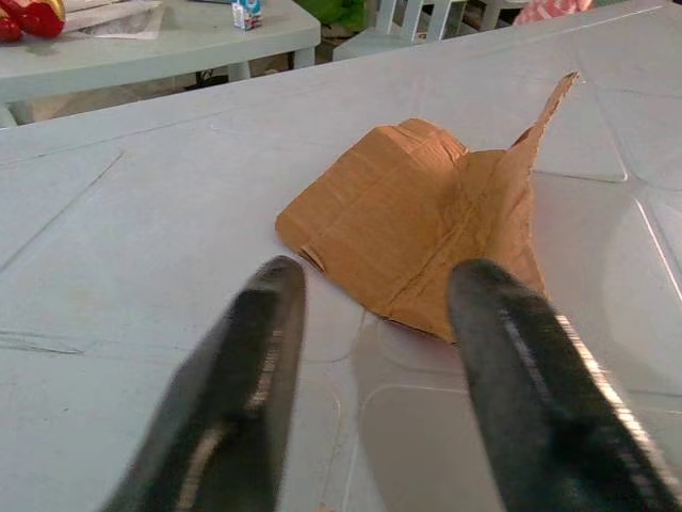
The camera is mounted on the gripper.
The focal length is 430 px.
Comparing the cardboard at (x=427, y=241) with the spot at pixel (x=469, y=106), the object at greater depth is the spot at pixel (x=469, y=106).
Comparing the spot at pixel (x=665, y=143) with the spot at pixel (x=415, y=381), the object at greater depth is the spot at pixel (x=665, y=143).
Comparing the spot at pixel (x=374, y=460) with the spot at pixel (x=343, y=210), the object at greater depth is the spot at pixel (x=343, y=210).
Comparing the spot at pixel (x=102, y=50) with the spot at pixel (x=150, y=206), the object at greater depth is the spot at pixel (x=102, y=50).
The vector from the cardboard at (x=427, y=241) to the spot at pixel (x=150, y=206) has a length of 4 inches.
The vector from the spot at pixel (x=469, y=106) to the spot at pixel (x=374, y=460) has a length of 8 inches.
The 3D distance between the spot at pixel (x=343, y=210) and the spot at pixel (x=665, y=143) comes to 8 inches.
